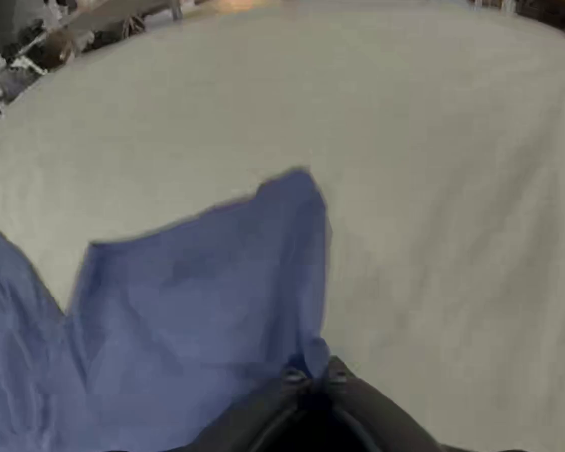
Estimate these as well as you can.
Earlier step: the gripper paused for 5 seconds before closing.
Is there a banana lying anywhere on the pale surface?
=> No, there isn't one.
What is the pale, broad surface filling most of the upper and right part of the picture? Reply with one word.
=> Table
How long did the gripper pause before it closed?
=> The gripper paused for 5 seconds before closing.
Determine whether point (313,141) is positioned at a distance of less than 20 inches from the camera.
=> yes
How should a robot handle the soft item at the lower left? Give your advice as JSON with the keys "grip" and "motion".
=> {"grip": "pinch a corner or edge of the fabric gently but firmly", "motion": "lift slowly and keep it from snagging or bunching up"}
